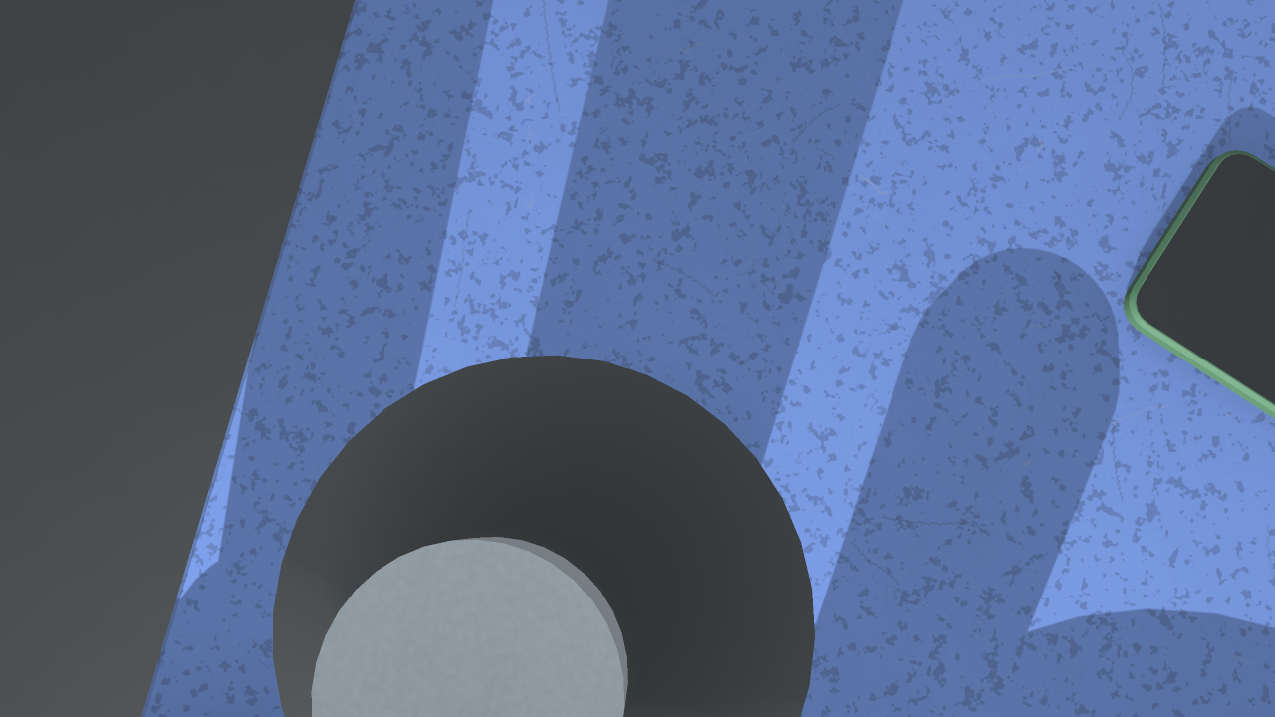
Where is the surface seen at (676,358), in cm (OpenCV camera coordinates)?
(1.4, 0.0, 43.0)

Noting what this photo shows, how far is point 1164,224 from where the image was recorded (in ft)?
1.426

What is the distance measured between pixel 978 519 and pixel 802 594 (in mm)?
255

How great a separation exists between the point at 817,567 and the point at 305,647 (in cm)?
27.7

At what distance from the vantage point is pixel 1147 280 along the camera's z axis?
1.389ft

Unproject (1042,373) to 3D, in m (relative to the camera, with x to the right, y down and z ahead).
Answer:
(0.148, 0.006, 0.428)

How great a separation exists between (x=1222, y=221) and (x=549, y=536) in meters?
0.371

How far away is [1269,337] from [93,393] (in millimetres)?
1057

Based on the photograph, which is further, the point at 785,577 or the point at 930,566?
the point at 930,566

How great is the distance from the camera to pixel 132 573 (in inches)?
44.40

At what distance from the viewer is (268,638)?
418 millimetres

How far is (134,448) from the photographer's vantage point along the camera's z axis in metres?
1.144

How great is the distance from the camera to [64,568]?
1129mm

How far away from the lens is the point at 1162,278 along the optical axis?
16.68 inches

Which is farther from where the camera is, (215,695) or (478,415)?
(215,695)

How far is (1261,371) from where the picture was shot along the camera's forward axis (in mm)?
419
